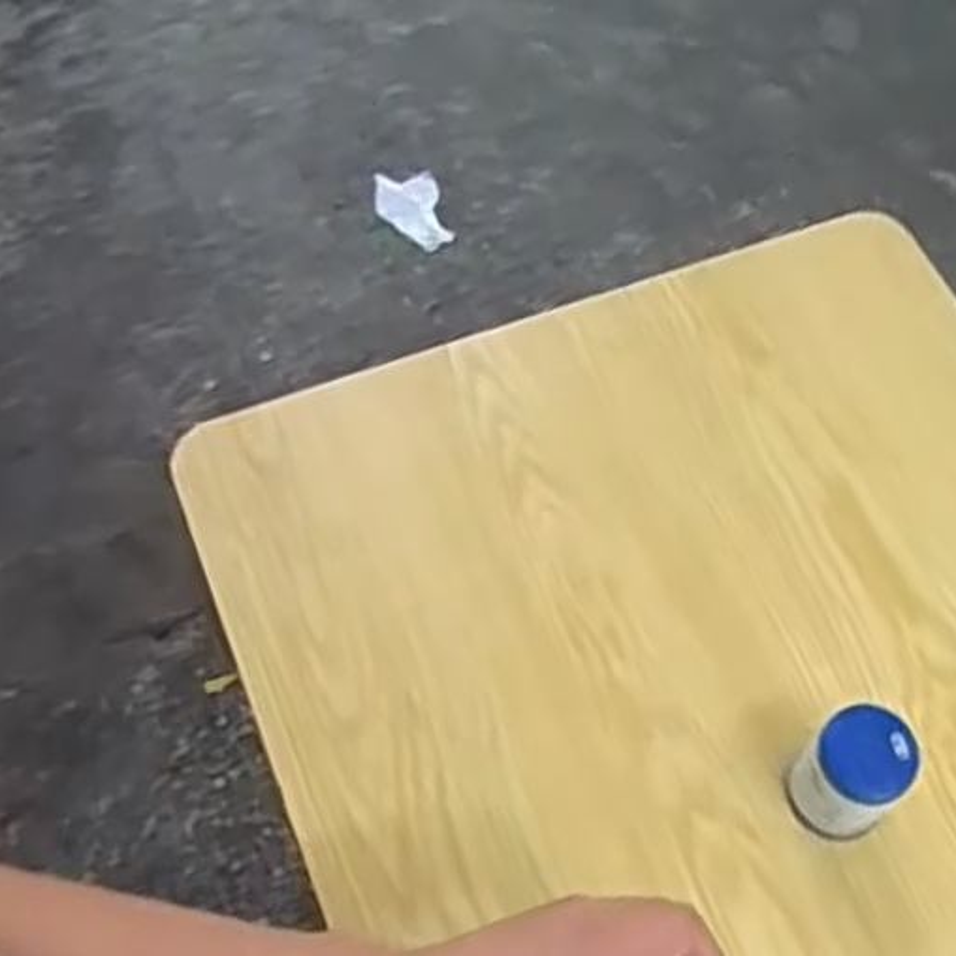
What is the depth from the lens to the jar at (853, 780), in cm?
76.3
